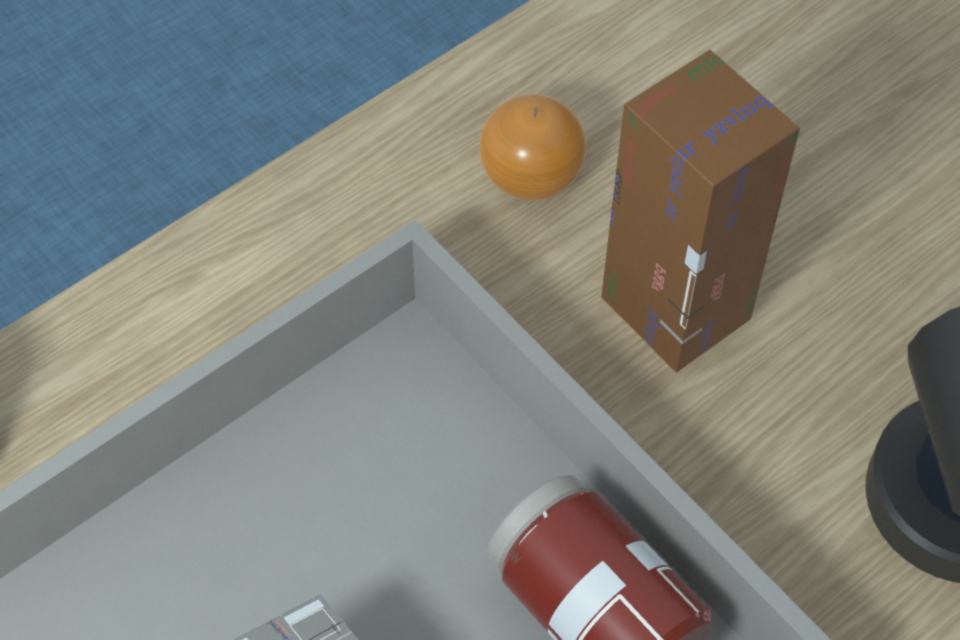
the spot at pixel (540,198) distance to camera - 1.242m
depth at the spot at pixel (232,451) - 1.152m
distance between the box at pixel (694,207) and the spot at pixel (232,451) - 0.351m
